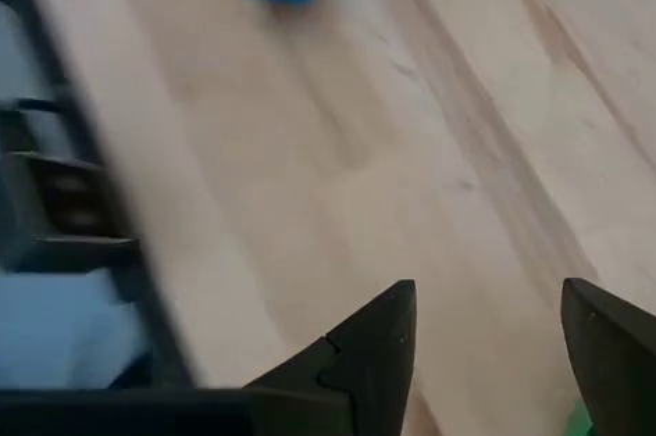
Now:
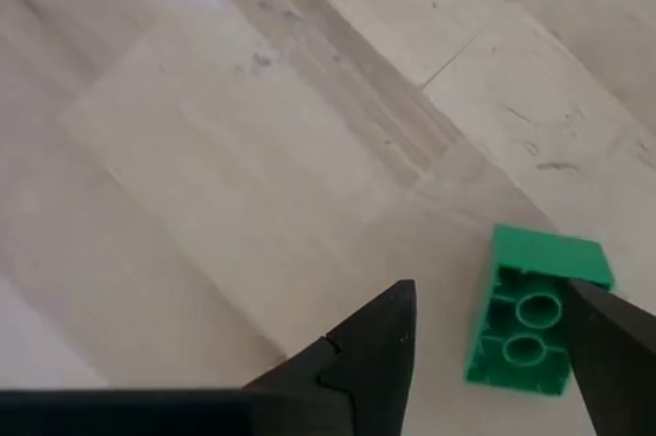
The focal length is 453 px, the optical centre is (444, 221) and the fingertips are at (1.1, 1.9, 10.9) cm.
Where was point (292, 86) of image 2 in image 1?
[483, 209]
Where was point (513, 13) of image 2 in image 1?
out of view
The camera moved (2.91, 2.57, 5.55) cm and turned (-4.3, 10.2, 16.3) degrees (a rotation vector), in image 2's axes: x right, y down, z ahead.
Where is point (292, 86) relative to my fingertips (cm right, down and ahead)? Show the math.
Same point in image 1: (483, 209)
Lens distortion: small
Without the rotation = (483, 209) rotated by (4.3, -10.2, -16.3) degrees = (393, 176)
Disparity in x = 393 - 292 = 101 px
Pixels from centre = 393 - 444 = -51 px
Depth = (focal length · move right - pixels from centre · move ahead) / disparity = (453 · 2.91 - (-51) · 5.55) / 101 = (1318.23 - (-283.05)) / 101 = 1601.28 / 101 = 15.9 cm
Right of the camera = (x - centre x) · depth / focal length = (292 - 444) · 15.9 / 453 = -5.3 cm
Down from the camera = (y - centre y) · depth / focal length = (86 - 221) · 15.9 / 453 = -4.7 cm
Offset = (right, down, depth) - fingertips = (-5.3, -4.7, 15.9) - (1.1, 1.9, 10.9) = (-6.4, -6.6, 5.0) cm
Between the fingers? no
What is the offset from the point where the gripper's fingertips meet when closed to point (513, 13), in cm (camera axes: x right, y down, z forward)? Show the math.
Same point in image 1: out of view, so can't triangulate
Depth ≈ 16.4 cm
Right of the camera = (x - centre x) · depth / focal length = (513 - 444) · 16.4 / 453 = 2.5 cm
Down from the camera = (y - centre y) · depth / focal length = (13 - 221) · 16.4 / 453 = -7.5 cm
Offset = (right, down, depth) - fingertips = (2.5, -7.5, 16.4) - (1.1, 1.9, 10.9) = (1.4, -9.4, 5.5) cm
Between the fingers? no
